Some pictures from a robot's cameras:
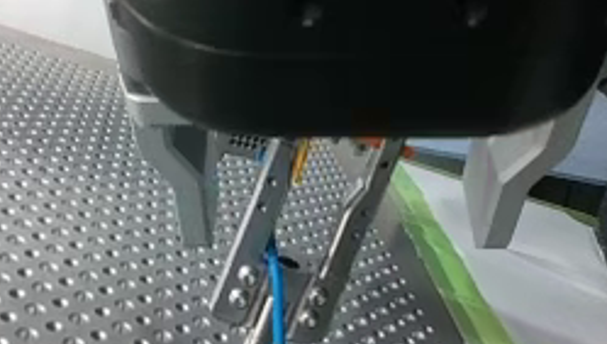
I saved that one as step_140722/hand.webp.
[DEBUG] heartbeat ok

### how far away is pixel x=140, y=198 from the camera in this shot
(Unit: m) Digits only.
0.492

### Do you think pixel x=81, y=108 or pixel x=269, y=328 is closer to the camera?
pixel x=269, y=328

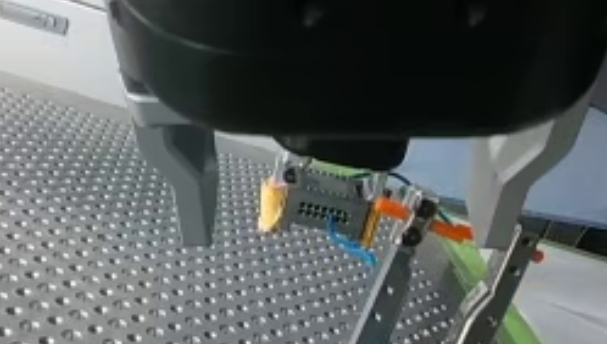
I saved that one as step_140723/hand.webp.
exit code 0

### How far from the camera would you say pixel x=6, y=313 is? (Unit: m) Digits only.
0.359

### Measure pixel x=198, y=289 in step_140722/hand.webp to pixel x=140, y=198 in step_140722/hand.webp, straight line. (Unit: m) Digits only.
0.107

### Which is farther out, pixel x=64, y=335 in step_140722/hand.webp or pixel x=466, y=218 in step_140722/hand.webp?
pixel x=466, y=218 in step_140722/hand.webp

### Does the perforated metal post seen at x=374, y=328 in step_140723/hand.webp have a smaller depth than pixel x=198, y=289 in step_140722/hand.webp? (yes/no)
yes

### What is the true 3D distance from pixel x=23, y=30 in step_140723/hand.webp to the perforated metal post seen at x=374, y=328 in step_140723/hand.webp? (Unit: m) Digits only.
1.125

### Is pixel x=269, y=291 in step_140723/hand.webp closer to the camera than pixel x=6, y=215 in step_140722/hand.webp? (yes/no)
no

